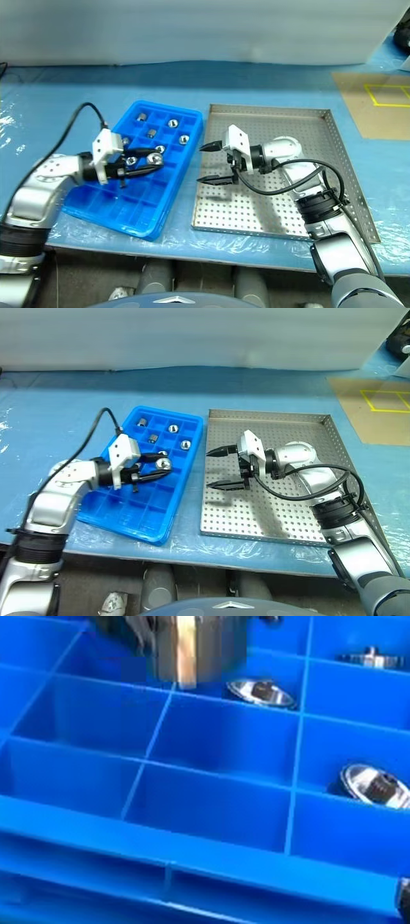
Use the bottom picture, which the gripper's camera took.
Along the depth axis, pixel (308,770) lies beyond pixel (296,811) by 4 centimeters.
The distance from the camera to pixel (340,747) is 25 centimeters.
The z-distance from the camera to pixel (395,646) is 31 centimeters.
Looking at pixel (376,750) and pixel (333,645), what sits nearer the lens is pixel (376,750).
The straight-line distance between pixel (258,692) and pixel (308,770) is 5 centimeters.
Between pixel (395,646) and pixel (333,645), the distance is 3 centimeters.
The distance separating pixel (296,811) and pixel (376,750) is roughly 5 centimeters.
Pixel (258,692) sits 28 centimeters from the camera.
